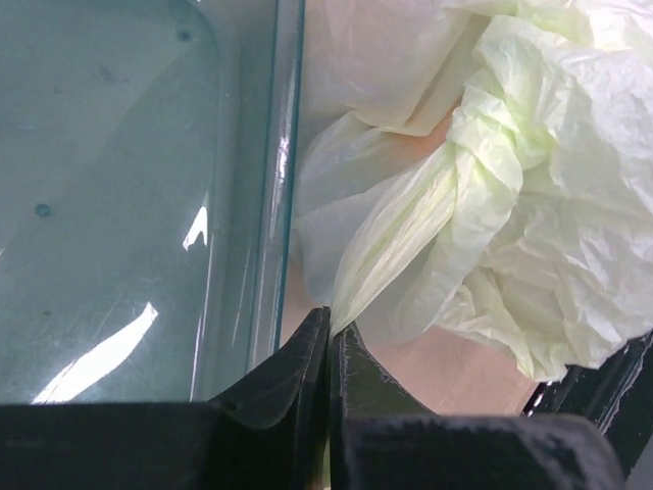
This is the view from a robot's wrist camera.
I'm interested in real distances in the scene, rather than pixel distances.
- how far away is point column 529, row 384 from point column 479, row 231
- 243 mm
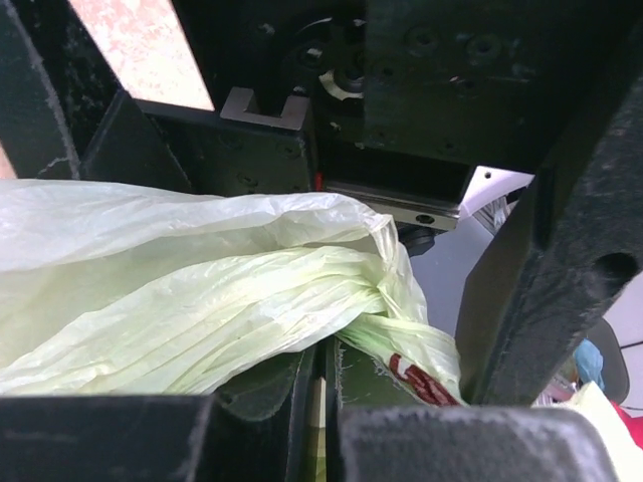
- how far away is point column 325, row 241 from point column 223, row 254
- 23 mm
